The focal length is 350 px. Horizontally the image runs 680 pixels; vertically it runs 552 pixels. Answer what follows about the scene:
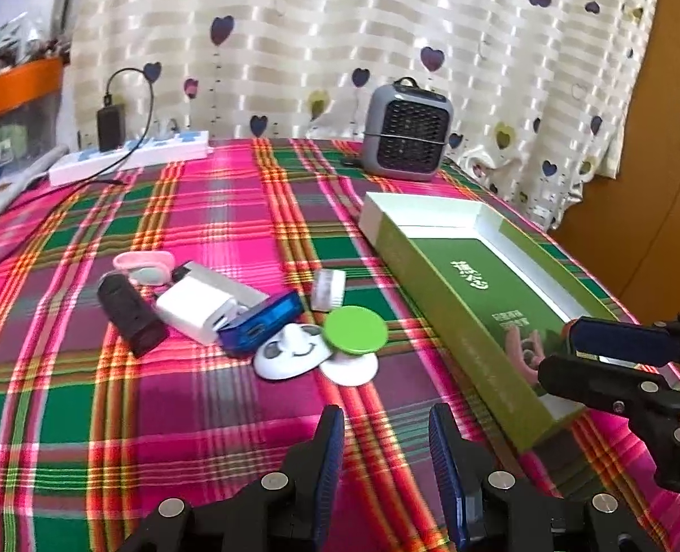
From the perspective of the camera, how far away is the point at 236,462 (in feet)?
0.451

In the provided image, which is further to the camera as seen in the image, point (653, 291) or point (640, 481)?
point (653, 291)

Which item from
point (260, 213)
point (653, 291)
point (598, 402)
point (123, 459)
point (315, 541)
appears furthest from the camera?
point (653, 291)

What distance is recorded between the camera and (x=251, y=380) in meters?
0.176

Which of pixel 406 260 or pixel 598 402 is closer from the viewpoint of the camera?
pixel 598 402

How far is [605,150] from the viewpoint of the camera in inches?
30.84

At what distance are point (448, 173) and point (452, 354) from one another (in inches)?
17.29

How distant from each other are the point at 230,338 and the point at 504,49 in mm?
901

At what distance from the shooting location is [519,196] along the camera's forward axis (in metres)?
0.958

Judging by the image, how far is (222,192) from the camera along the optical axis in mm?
361

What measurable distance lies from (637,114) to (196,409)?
1208 mm

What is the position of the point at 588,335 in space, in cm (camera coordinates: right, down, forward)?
(12.0, 2.6, 13.6)

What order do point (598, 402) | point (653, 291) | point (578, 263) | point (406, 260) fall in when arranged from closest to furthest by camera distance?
point (598, 402), point (406, 260), point (578, 263), point (653, 291)

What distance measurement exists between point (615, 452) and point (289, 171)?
0.441 metres

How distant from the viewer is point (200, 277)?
0.734 feet

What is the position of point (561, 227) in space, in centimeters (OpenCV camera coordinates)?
(73.5, -18.9, 99.4)

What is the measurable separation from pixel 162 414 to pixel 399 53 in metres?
0.784

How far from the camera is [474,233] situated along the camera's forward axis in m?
0.361

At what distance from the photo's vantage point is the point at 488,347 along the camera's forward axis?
17.6 cm

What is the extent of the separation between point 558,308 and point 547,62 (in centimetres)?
75.4

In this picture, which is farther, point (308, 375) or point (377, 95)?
point (377, 95)

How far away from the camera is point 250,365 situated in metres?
0.185

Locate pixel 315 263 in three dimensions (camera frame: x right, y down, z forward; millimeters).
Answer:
(-19, -10, 273)
